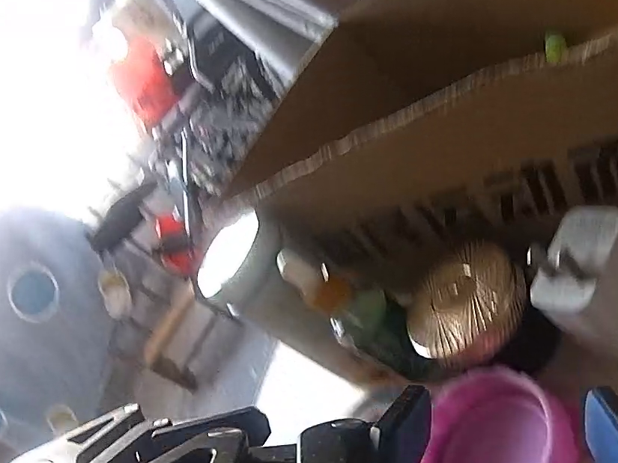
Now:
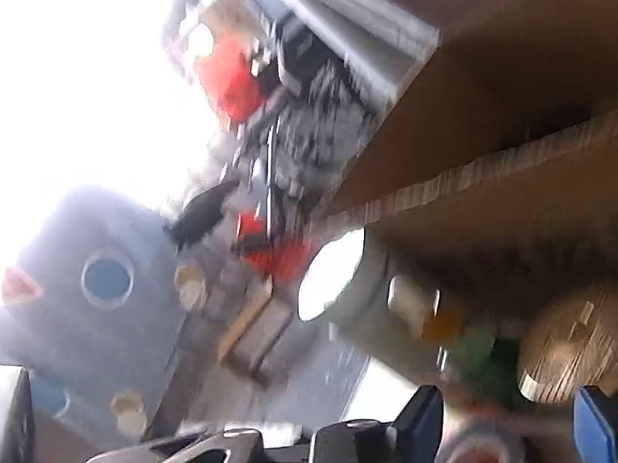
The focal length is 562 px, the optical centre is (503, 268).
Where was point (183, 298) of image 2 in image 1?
[109, 306]
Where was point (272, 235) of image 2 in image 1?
[190, 235]
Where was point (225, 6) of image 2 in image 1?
[138, 7]
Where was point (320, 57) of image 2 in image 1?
[230, 53]
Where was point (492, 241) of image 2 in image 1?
[377, 210]
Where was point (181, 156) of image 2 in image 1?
[99, 162]
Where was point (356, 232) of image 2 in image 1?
[252, 211]
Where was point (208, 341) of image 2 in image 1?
[136, 348]
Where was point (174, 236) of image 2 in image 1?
[96, 243]
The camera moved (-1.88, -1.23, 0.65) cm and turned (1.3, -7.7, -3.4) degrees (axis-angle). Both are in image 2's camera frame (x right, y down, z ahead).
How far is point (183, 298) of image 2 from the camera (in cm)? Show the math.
Same point in image 1: (109, 306)
Lens distortion: too large to triangulate
Depth by eye ≈ 210.3 cm
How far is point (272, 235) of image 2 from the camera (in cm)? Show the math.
Same point in image 1: (190, 235)
Lens distortion: too large to triangulate
Depth by eye ≈ 163.3 cm
